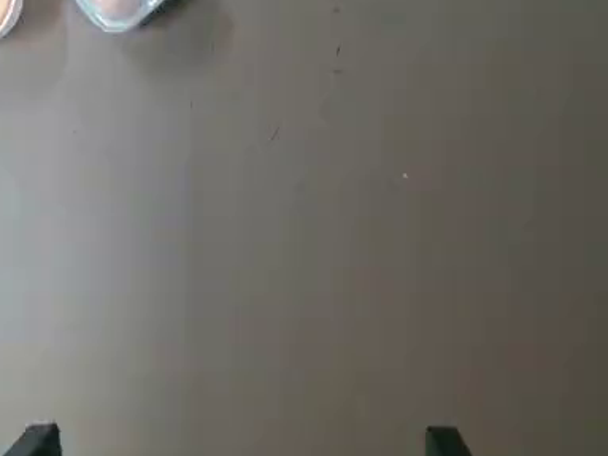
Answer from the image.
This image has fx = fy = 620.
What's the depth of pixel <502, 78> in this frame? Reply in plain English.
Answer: I'd estimate 23.1 in.
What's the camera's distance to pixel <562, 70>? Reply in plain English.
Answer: Approximately 23.1 in.
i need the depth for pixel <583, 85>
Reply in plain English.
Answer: Looks like 23.3 in.
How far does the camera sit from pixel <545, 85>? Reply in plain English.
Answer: It's 23.2 in away.
